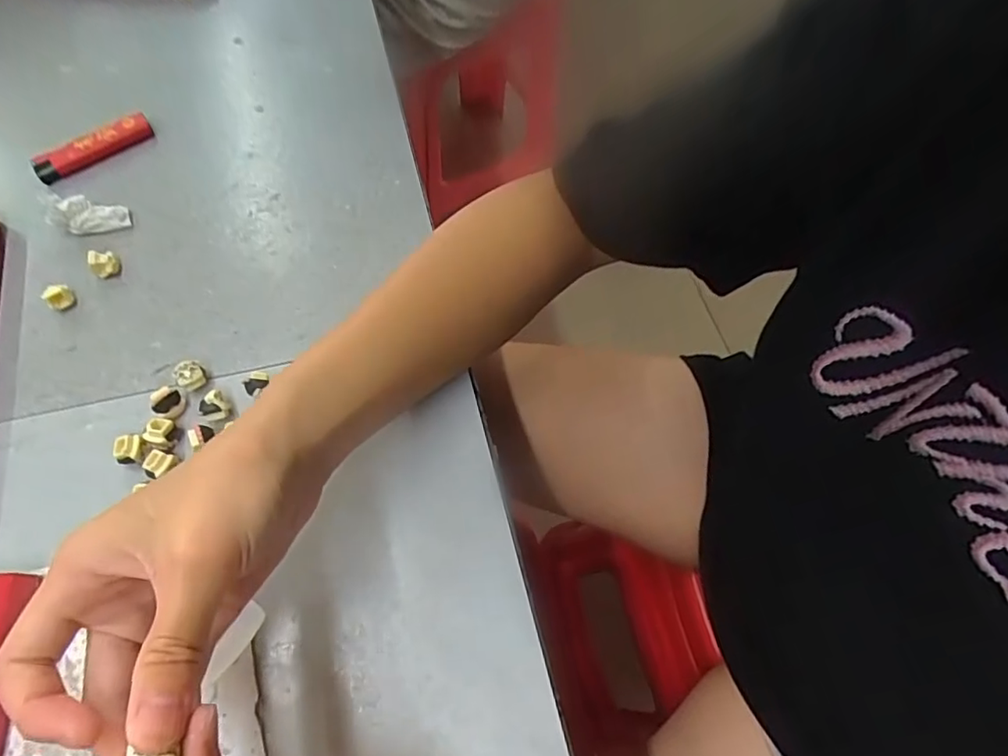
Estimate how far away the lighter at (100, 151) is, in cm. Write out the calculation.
Endpoints: (35, 174), (150, 122)
Physical span ~ 8.3 cm
Span in the image = sqrt((150 - 35)**2 + (174 - 122)**2) = 126 px
Focal length ~ 570 px
Depth = focal length * physical span / span in the image = 570 * 8.3 / 126 = 37.5 cm
